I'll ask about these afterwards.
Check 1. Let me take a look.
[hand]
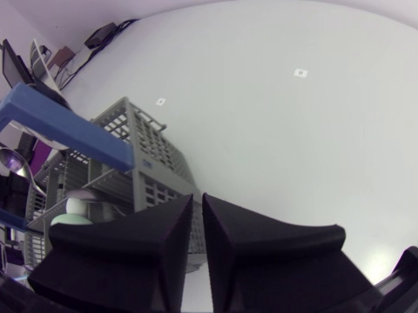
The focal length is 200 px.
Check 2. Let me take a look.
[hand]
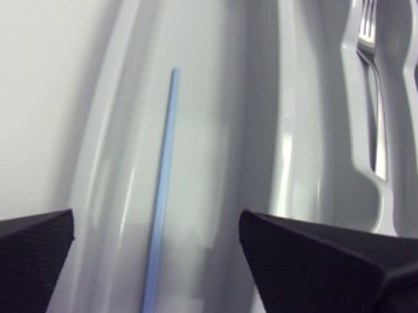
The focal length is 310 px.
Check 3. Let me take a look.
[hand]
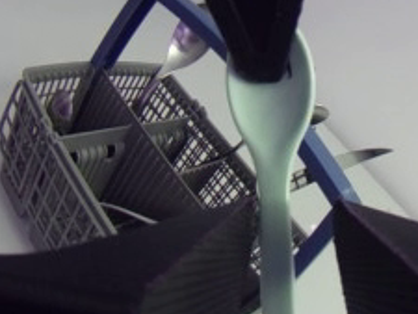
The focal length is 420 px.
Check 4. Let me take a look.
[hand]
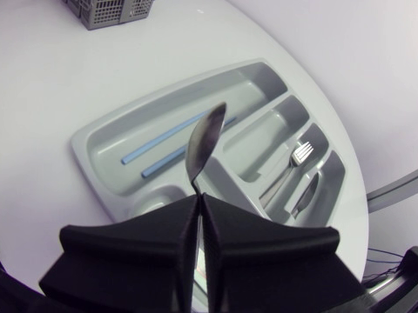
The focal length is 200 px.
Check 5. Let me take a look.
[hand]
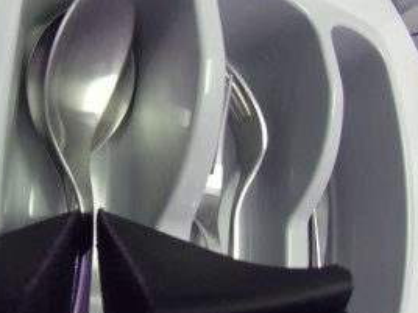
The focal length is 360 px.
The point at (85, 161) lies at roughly 10.5 cm from the camera.
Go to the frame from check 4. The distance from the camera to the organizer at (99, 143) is 18.9 cm.
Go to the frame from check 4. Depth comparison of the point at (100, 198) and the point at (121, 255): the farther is the point at (100, 198).
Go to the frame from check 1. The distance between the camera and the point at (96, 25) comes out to 86.5 cm.
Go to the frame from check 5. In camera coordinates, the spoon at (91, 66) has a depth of 10.4 cm.
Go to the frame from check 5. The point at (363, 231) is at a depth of 18.9 cm.
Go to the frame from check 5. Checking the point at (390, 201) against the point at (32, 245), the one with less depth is the point at (32, 245).
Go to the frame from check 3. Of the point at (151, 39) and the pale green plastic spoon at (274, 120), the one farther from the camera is the point at (151, 39).
